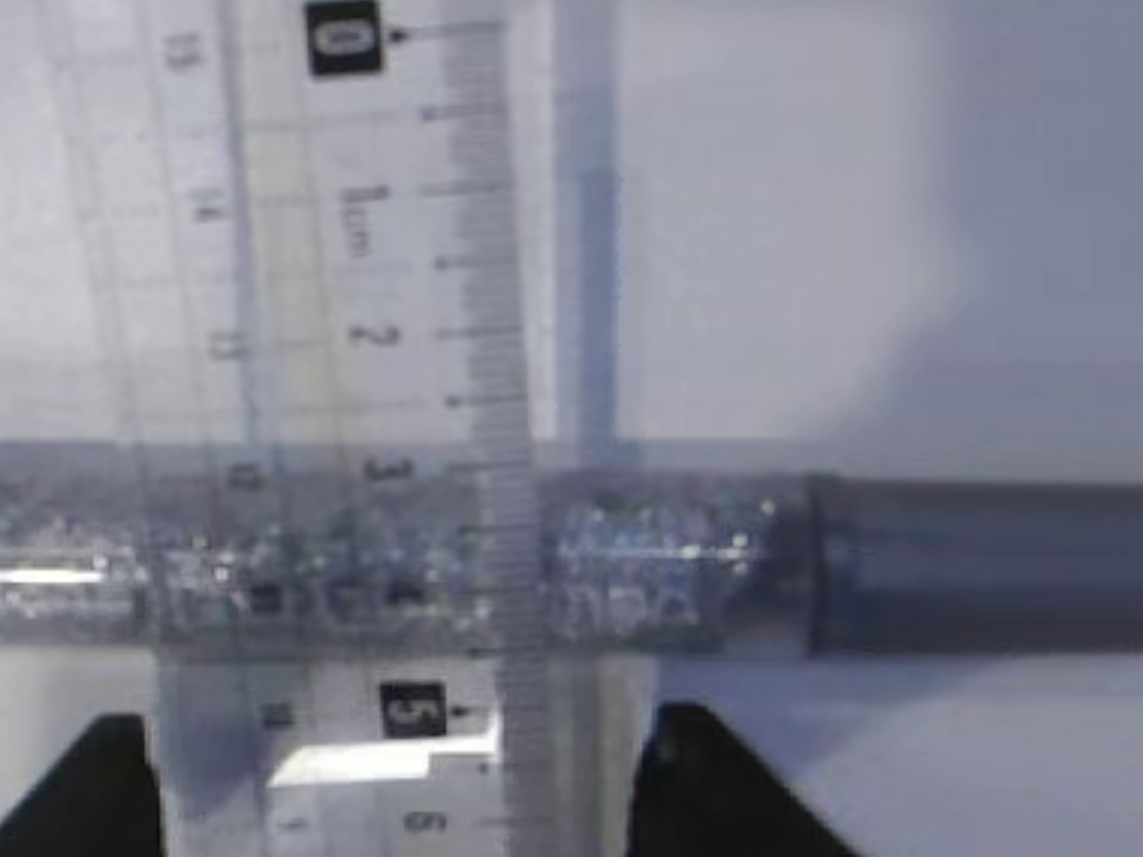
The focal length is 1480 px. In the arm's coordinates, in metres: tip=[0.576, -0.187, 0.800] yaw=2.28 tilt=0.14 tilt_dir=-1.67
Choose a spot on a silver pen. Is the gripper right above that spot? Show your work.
Silver pen: pixel (429, 559)
Where the gripper would land: (392, 744)
Gap right in the image ≈ 0.003 m
Gap up in the image ≈ 0.017 m
Image right, in the arm's axes = (cos(yaw), sin(yaw)) = (cos(2.28), sin(2.28)) = (-0.651, 0.759)
Image up, in the arm's axes = (-sin(yaw), cos(yaw)) = (-0.759, -0.651)
Move = gap right · image right + gap up · image up = 0.003 · (-0.651, 0.759) + 0.017 · (-0.759, -0.651) = (-0.015, -0.009) m
New position = tip + move = (0.576, -0.187) + (-0.015, -0.009) = (0.561, -0.196) m
Length of the move = √((-0.015)² + (-0.009)²) = 0.017 m
Lined up (within 0.02 m)? 0.017 < 0.02, so yes
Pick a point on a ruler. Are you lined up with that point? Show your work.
Ruler: pixel (384, 345)
Where the gripper would land: (392, 744)
Gap right in the image ≈ -0.001 m
Gap up in the image ≈ 0.033 m
Image right, in the arm's axes = (cos(yaw), sin(yaw)) = (cos(2.28), sin(2.28)) = (-0.651, 0.759)
Image up, in the arm's axes = (-sin(yaw), cos(yaw)) = (-0.759, -0.651)
Move = gap right · image right + gap up · image up = -0.001 · (-0.651, 0.759) + 0.033 · (-0.759, -0.651) = (-0.024, -0.022) m
New position = tip + move = (0.576, -0.187) + (-0.024, -0.022) = (0.552, -0.209) m
Length of the move = √((-0.024)² + (-0.022)²) = 0.033 m
Lined up (within 0.02 m)? 0.033 ≥ 0.02, so no
